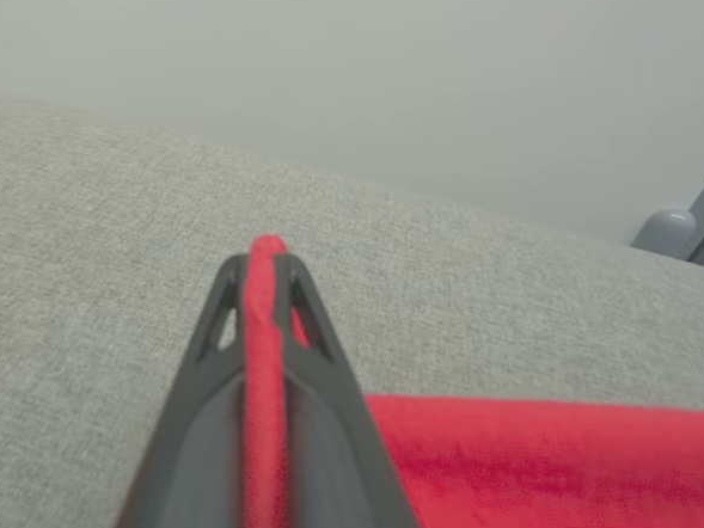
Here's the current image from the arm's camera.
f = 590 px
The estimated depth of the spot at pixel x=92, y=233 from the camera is 0.20 m.
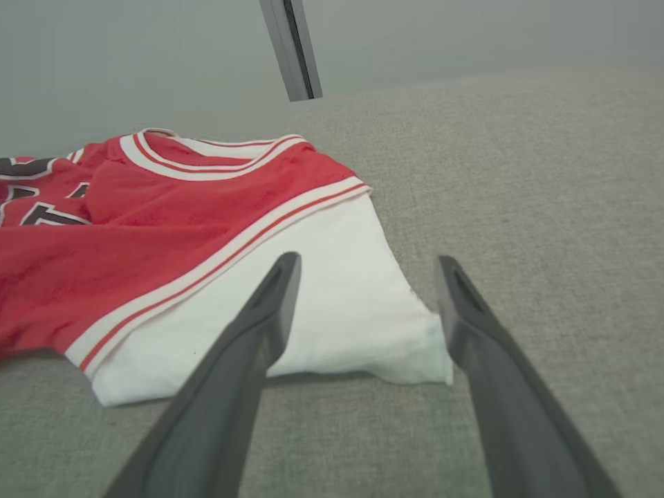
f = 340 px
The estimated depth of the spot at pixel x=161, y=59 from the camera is 0.62 m.
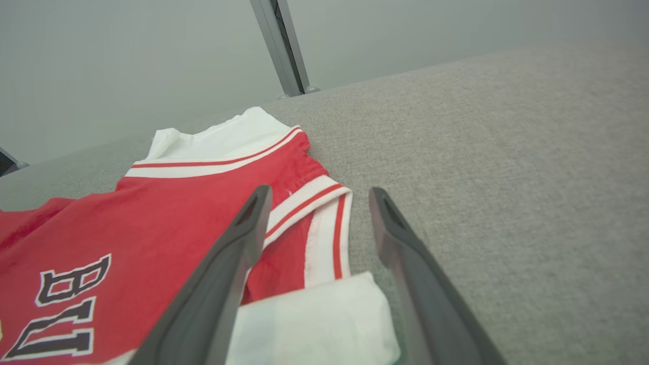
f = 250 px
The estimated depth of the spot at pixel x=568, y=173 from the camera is 0.13 m.
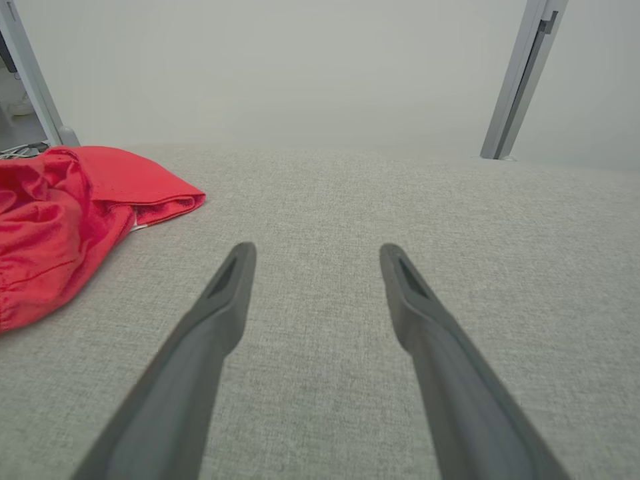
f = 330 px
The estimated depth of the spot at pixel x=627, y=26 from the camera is 0.49 m.
